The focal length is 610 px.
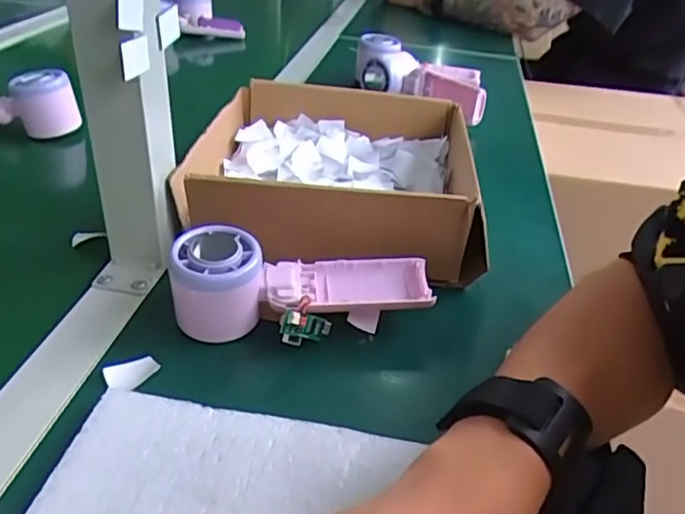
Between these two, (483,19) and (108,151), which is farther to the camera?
(483,19)

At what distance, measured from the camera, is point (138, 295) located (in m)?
0.419

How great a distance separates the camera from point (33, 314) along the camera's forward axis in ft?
2.431

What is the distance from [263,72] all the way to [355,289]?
101.56 inches

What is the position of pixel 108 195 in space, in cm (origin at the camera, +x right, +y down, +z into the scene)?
(-15.9, -4.2, 41.7)

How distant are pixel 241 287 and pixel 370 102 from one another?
27.6 cm

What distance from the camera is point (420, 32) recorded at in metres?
1.264

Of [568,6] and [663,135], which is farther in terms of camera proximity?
[568,6]

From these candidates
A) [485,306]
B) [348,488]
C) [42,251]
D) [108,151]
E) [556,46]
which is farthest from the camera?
[556,46]

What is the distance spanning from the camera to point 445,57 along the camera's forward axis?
95.3cm

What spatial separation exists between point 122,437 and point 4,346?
0.532 m

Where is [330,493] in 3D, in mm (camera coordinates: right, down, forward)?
(-6, 113, 293)

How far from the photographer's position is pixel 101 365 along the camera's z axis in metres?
0.356

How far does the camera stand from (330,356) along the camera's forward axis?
0.390 metres

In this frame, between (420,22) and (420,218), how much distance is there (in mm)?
916

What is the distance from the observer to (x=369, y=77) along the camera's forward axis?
30.83 inches

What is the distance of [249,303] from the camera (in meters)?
0.384

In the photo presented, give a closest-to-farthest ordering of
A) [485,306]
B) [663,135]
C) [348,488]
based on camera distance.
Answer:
[348,488] → [485,306] → [663,135]

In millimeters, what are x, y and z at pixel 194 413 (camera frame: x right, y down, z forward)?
(-79, 83, 327)

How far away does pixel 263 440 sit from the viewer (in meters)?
0.314

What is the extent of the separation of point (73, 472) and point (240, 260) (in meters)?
0.147

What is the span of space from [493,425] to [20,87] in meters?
0.553

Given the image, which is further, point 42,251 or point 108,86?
point 42,251
